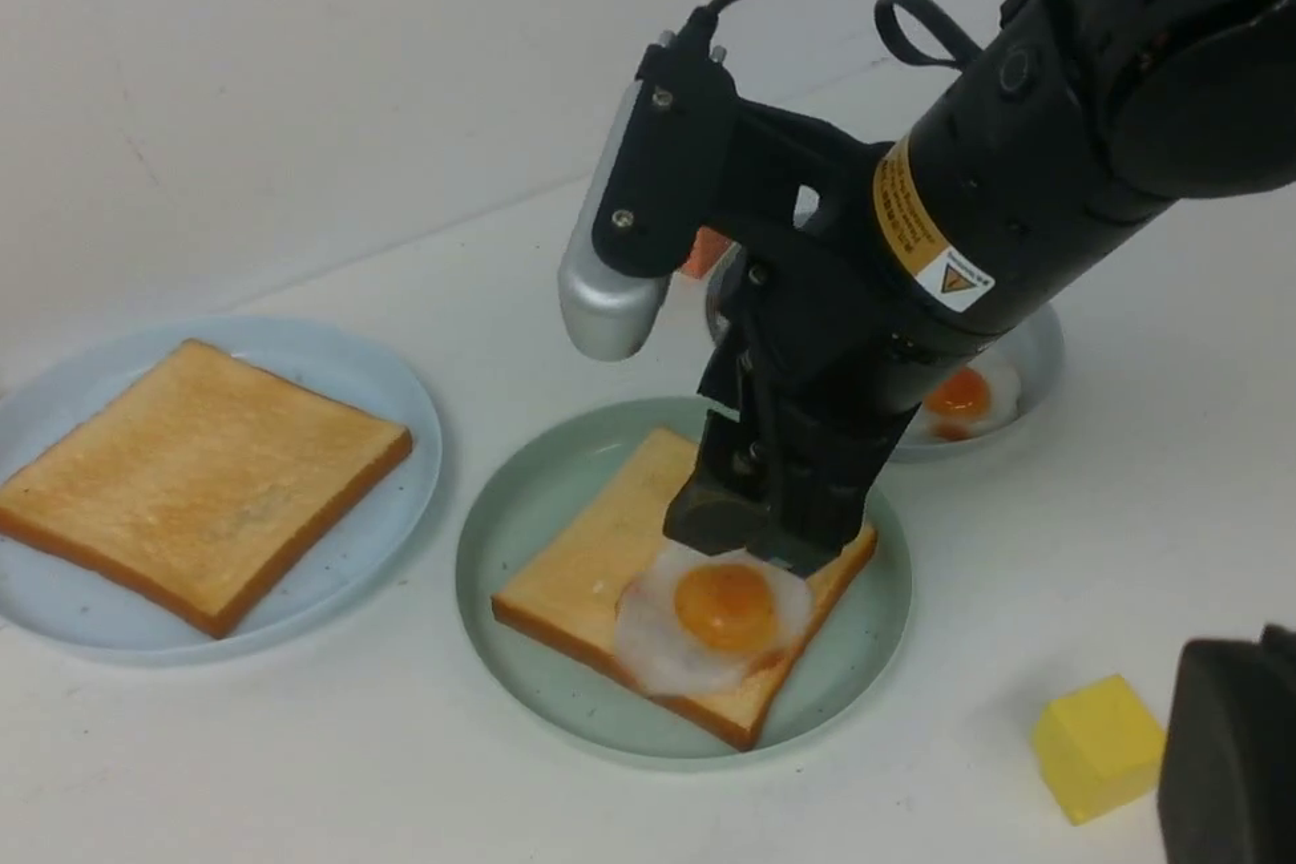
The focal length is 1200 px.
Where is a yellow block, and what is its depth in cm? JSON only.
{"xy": [1097, 747], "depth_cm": 42.6}
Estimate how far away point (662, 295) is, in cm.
28.6
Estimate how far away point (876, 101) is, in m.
0.807
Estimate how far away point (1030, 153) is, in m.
0.262
